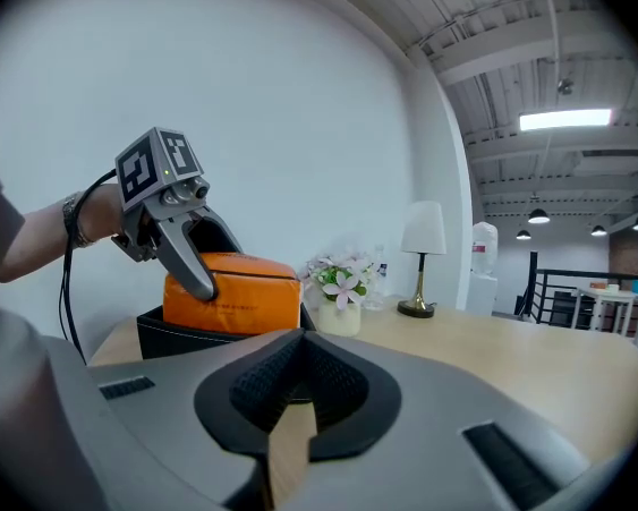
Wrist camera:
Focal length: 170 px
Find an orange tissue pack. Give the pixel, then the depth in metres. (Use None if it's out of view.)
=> (234,295), 0.157 meters
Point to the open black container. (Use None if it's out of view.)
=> (180,332)
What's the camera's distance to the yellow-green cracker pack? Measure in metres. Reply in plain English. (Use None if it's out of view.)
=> None
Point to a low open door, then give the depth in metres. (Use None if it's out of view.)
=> None
